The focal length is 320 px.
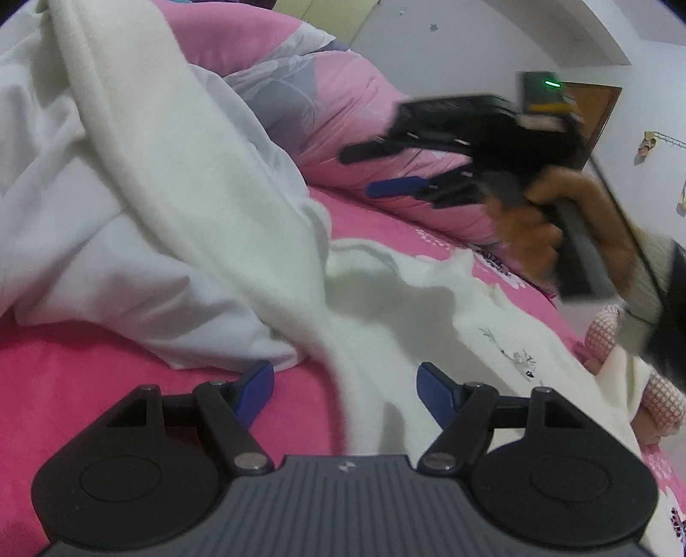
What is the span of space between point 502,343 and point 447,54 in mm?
2520

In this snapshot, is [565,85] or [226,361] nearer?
[226,361]

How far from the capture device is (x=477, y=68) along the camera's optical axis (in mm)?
1926

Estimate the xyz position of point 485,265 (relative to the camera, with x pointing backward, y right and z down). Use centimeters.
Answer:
(-70.3, 32.6, -7.0)

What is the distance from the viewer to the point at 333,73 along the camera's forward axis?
41.0 centimetres

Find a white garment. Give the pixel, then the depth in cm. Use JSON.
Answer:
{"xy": [107, 266], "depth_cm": 10.3}

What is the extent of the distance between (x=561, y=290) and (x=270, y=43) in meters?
0.471

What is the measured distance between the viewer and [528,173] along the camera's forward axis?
187 mm

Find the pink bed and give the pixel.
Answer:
(64, 377)

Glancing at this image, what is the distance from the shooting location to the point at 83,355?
10.4 cm

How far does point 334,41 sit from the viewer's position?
436 millimetres

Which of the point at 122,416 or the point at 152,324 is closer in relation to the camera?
the point at 122,416

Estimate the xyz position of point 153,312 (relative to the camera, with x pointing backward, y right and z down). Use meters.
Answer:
(-0.117, -0.080, 0.007)

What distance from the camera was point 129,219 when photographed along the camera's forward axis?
120mm

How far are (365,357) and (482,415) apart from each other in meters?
0.122

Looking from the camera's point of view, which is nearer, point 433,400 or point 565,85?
point 433,400

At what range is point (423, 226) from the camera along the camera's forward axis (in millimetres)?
643

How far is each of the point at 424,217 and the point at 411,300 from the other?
0.354 meters

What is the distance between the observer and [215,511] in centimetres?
4.5
